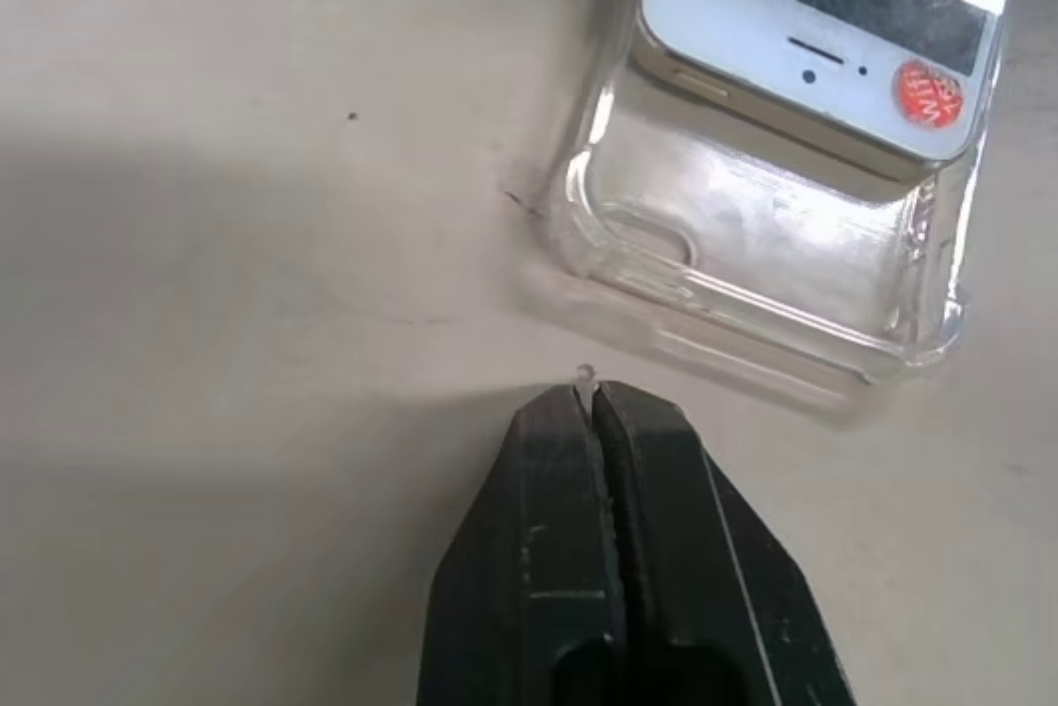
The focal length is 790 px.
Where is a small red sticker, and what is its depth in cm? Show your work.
Location: (931, 98)
Endpoints: (897, 82), (960, 114)
Span in pixels = sqrt((960 - 897)^2 + (114 - 82)^2) = 71 px
Actual span ≈ 1.1 cm
Depth = focal length * actual span / span in pixels = 790 * 1.1 / 71 = 12.2 cm
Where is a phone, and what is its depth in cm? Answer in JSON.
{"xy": [847, 32], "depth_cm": 11.4}
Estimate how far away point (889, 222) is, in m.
0.120
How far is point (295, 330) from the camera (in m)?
0.102
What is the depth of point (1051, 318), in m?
0.123
